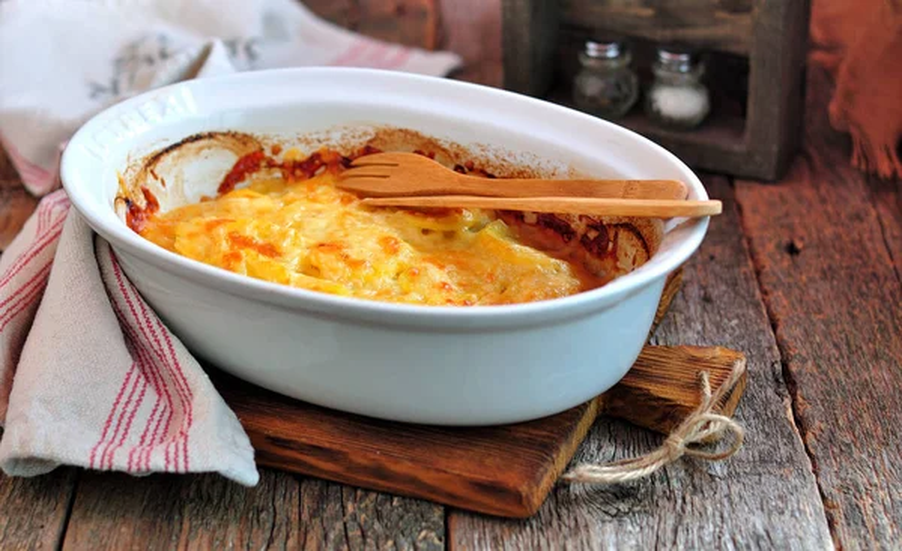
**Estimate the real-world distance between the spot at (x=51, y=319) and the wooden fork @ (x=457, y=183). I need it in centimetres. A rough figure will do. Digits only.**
20

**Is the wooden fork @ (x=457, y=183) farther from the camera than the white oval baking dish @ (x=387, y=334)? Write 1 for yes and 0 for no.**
1

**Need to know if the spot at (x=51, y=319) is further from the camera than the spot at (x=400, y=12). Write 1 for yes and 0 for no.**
0

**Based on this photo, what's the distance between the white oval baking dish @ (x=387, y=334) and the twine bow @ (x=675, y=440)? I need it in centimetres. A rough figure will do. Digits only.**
14

